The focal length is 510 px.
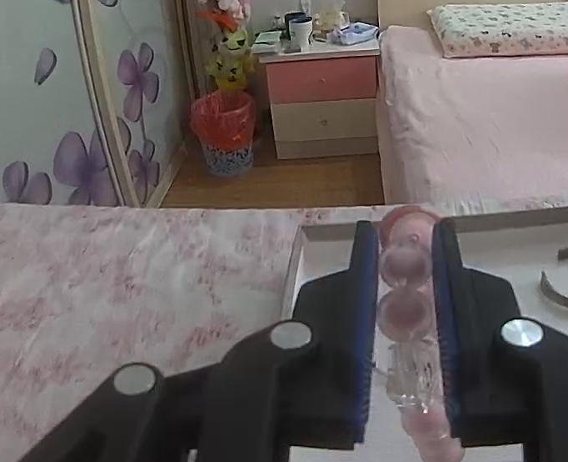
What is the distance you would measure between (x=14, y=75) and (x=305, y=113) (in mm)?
1183

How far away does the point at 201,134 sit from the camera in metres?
2.00

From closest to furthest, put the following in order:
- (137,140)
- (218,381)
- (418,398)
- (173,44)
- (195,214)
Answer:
(218,381), (418,398), (195,214), (137,140), (173,44)

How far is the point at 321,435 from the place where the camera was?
0.08 metres

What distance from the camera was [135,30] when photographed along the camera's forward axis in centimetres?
172.1

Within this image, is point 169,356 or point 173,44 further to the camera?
point 173,44

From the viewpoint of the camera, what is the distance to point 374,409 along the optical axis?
279mm

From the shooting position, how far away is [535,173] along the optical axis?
100.3cm

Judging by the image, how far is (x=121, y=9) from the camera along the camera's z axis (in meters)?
1.60

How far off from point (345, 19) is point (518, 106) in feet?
3.11

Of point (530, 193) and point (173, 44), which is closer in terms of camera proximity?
point (530, 193)

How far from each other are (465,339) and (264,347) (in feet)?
0.11

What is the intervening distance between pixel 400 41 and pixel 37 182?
1412 millimetres

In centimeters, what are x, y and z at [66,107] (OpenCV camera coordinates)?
(-64.3, -31.1, 136.0)

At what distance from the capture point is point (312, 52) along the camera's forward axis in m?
1.86

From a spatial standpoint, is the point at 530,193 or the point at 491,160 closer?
the point at 530,193

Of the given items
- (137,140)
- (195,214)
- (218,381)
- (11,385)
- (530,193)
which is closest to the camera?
(218,381)

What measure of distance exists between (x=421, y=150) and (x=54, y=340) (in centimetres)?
99.1

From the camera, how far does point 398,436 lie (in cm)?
26.2

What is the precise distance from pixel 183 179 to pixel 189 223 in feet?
5.52

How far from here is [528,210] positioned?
0.35 meters

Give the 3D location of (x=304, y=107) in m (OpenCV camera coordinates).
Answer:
(0.077, -0.486, 1.983)

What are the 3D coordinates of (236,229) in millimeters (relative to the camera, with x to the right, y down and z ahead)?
(-42, 0, 453)
